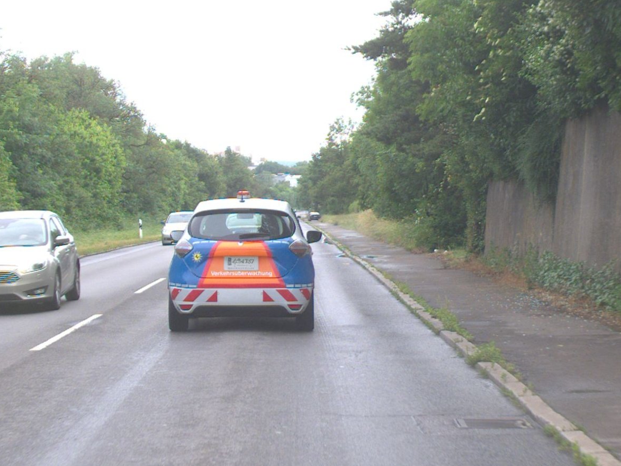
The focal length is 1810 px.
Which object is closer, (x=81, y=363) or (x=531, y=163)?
(x=81, y=363)

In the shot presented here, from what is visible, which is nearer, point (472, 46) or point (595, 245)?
point (595, 245)

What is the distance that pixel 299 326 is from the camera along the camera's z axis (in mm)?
21806

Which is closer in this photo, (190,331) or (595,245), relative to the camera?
(190,331)

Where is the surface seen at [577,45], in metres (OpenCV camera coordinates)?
(3.50, -2.44, 23.79)

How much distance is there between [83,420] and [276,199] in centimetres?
865

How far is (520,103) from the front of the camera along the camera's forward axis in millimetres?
28821

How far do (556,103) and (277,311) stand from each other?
31.0 feet

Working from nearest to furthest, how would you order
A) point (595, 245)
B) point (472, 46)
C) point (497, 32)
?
1. point (595, 245)
2. point (497, 32)
3. point (472, 46)

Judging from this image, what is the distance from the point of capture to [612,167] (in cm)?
2394

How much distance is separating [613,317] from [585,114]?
457 centimetres

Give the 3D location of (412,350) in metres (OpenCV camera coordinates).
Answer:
(1.03, 1.19, 18.44)

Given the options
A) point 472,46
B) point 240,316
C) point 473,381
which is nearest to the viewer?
point 473,381

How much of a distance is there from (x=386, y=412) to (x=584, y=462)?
2925 mm

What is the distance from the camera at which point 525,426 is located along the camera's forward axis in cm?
1243

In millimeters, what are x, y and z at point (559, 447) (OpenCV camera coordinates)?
(1540, 1313, 11203)

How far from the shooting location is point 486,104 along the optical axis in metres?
30.6

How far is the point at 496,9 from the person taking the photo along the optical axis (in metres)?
29.6

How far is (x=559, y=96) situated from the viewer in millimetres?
25407

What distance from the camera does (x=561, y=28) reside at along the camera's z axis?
79.7 ft

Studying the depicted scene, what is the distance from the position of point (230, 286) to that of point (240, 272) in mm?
199

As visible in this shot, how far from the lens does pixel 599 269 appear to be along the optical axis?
23.8m

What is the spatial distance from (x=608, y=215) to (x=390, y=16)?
2514cm
